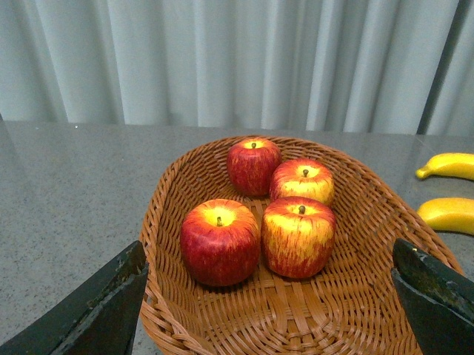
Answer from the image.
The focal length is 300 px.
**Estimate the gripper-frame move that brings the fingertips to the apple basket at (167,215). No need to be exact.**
Move the gripper 8 centimeters left, 10 centimeters down and 15 centimeters forward.

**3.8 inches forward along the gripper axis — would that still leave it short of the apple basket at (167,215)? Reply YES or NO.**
YES

